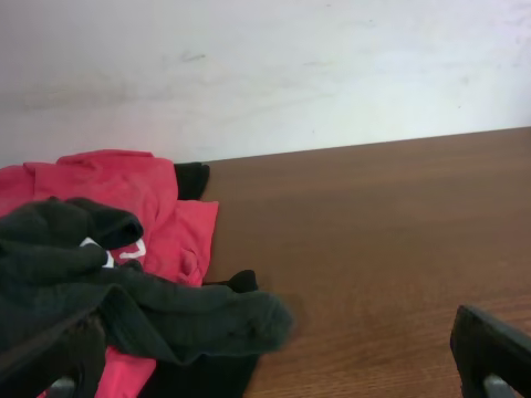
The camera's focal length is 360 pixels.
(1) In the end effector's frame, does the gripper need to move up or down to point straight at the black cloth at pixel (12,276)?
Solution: down
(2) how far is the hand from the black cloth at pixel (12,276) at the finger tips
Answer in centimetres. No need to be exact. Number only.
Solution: 23
